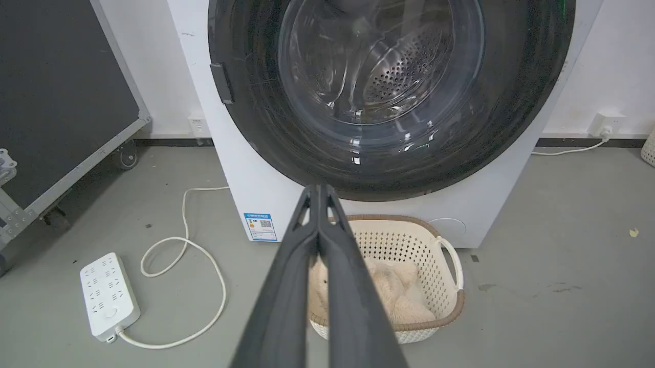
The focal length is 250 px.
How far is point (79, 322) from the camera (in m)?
0.568
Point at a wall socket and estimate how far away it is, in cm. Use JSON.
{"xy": [196, 120], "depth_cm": 108.5}
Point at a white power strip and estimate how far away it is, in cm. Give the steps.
Position in the image: (112, 308)
Edges: (86, 307), (131, 289)
Size in the image = sqrt((131 - 86)**2 + (307 - 289)**2) = 48 px
Physical size ~ 11.0 cm
Distance = focal length * physical size / size in the image = 250 * 11.0 / 48 = 57.3 cm
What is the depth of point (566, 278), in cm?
58.8
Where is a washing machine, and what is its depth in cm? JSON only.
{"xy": [383, 97], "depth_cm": 45.6}
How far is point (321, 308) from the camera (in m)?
0.472
